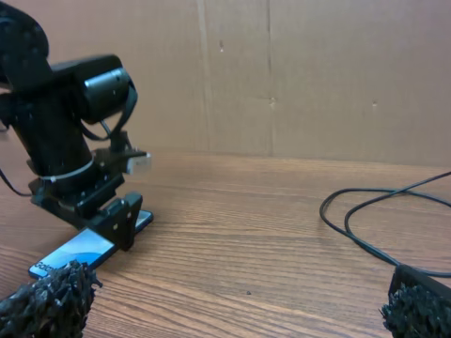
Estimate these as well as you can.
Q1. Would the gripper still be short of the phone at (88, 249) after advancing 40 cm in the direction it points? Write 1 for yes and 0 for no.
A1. 0

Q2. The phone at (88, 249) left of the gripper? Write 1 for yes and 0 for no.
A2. 1

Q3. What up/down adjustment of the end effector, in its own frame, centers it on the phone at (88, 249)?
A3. down: 19.0 cm

